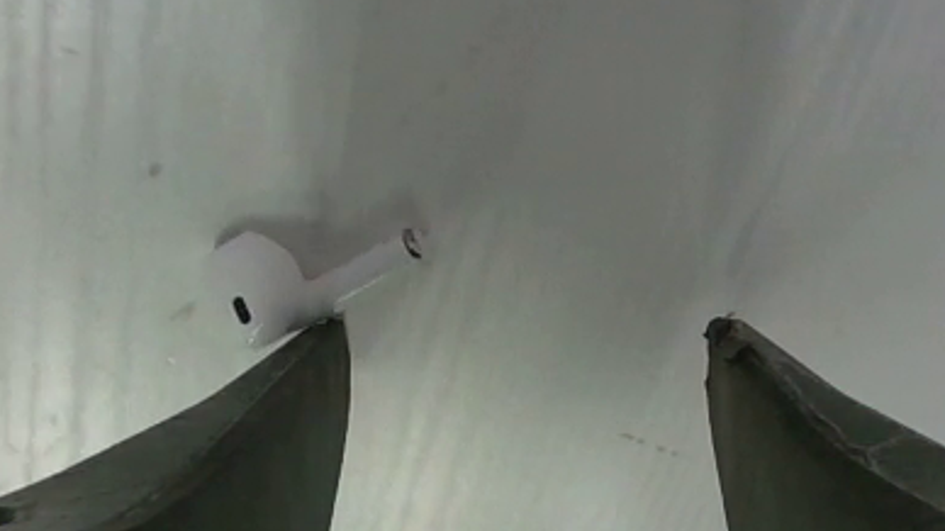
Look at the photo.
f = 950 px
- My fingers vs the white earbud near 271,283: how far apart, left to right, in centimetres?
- 3.7 centimetres to the left.
